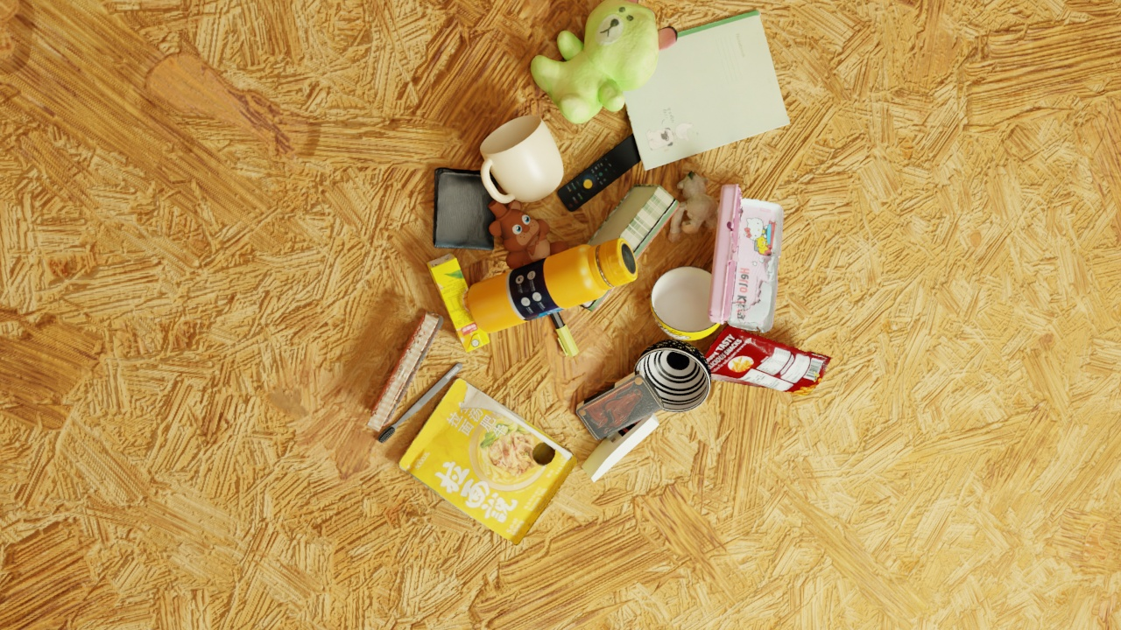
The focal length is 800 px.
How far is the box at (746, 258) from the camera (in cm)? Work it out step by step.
Edges: (738, 185), (725, 323)
Actual span across the line of sight ≈ 20.6 cm
Span in the image = √((738 - 725)² + (323 - 185)²) = 139 px
Distance from the camera = focal length × actual span / span in the image = 800 × 20.6 / 139 = 118.6 cm
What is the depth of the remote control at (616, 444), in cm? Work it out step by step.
Edges: (586, 474), (654, 414)
Actual span across the line of sight ≈ 14.5 cm
Span in the image = √((654 - 586)² + (474 - 414)²) = 91 px
Distance from the camera = focal length × actual span / span in the image = 800 × 14.5 / 91 = 127.5 cm
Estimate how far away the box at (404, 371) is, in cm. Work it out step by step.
Edges: (435, 313), (372, 430)
Actual span across the line of sight ≈ 19.0 cm
Span in the image = √((435 - 372)² + (430 - 313)²) = 133 px
Distance from the camera = focal length × actual span / span in the image = 800 × 19.0 / 133 = 114.3 cm
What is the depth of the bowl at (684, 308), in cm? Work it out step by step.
Edges: (684, 266), (684, 340)
Actual span across the line of sight ≈ 11.6 cm
Span in the image = 340 - 266 = 74 px
Distance from the camera = focal length × actual span / span in the image = 800 × 11.6 / 74 = 125.4 cm
